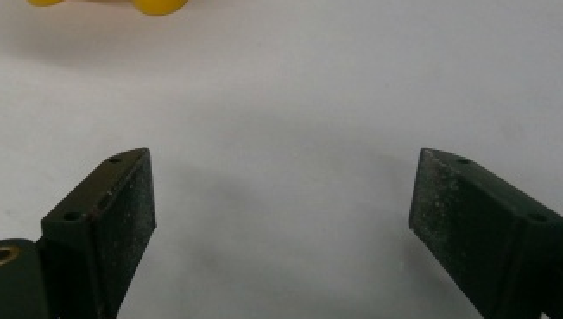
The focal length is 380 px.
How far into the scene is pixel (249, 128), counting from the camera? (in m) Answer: 0.133m
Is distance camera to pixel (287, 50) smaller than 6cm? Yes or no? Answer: No
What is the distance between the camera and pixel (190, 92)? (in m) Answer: 0.142m
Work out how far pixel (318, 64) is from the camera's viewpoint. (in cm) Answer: 14.5cm
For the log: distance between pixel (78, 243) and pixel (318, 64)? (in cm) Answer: 10.9cm
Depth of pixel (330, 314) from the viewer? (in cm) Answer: 10.4cm
